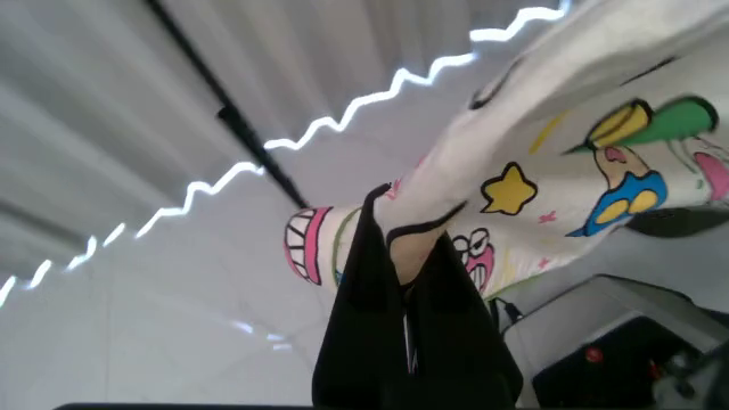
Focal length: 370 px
* **pixel (195,302) distance from lens:** 1203 millimetres
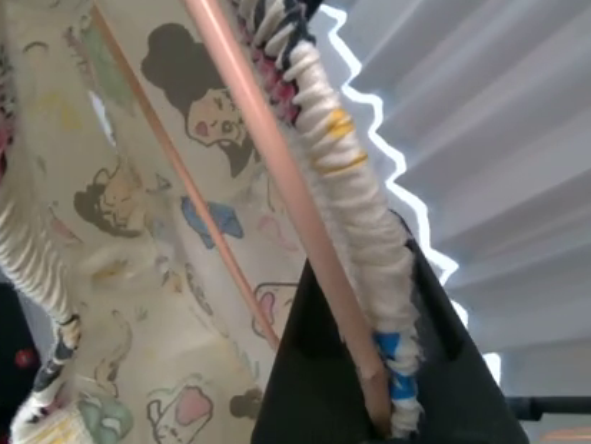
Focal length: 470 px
* **pixel (497,2) distance from lens:** 1039 millimetres
